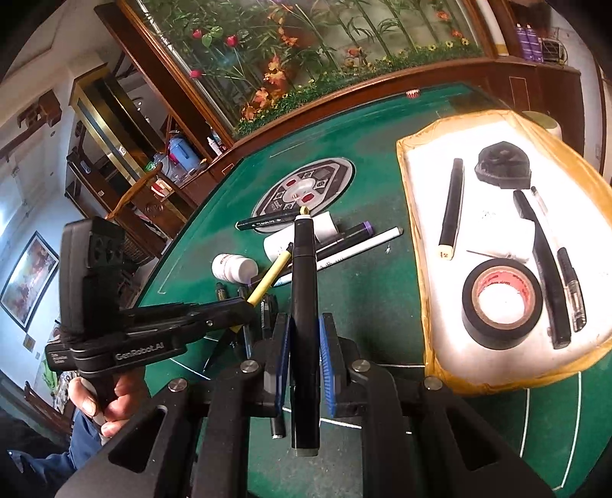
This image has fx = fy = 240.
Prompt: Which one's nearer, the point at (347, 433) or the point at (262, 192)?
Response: The nearer one is the point at (347, 433).

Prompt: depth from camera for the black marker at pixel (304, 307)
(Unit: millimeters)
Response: Approximately 121 mm.

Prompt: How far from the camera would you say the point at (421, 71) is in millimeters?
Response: It's about 803 mm away.

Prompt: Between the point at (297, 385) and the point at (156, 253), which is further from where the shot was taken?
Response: The farther one is the point at (156, 253).

